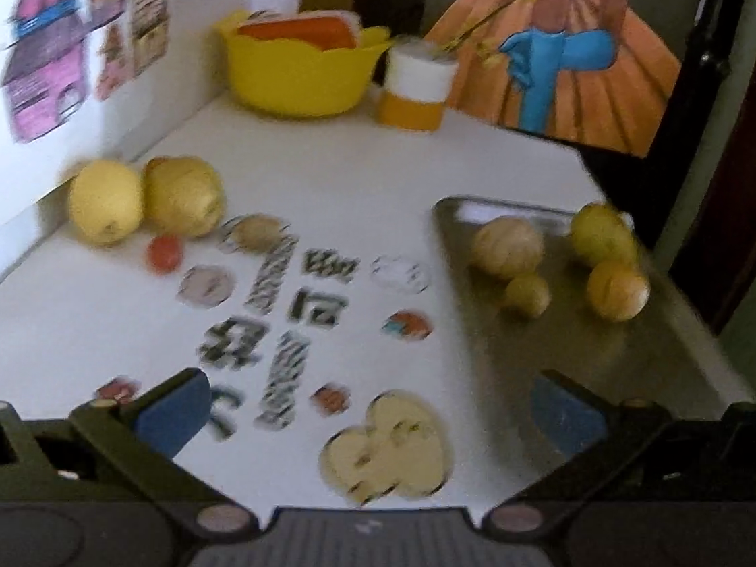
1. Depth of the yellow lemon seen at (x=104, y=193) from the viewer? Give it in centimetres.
Around 29.2 centimetres.
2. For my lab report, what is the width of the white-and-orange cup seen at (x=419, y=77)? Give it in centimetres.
Around 7.8 centimetres.
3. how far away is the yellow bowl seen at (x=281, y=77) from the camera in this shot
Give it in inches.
Around 19.8 inches.
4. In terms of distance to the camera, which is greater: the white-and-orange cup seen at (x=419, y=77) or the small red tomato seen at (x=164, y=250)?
The white-and-orange cup.
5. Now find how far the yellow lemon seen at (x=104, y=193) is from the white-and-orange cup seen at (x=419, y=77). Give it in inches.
Around 14.8 inches.
